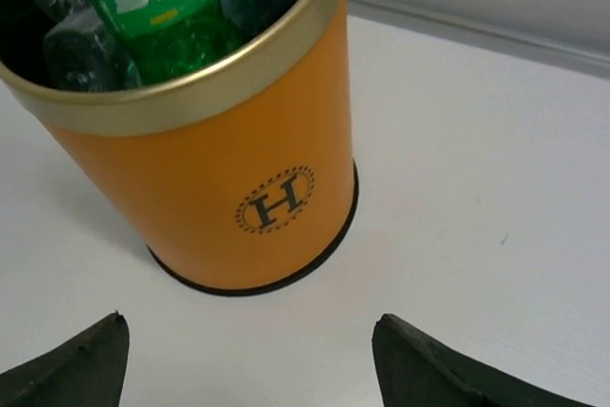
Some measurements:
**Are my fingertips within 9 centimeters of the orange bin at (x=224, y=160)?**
No

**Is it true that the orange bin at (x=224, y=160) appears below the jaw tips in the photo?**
No

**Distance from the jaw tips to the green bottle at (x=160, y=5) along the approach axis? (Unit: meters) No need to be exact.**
0.15 meters

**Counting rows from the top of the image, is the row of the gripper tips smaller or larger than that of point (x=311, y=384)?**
Smaller

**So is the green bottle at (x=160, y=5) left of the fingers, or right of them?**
Left

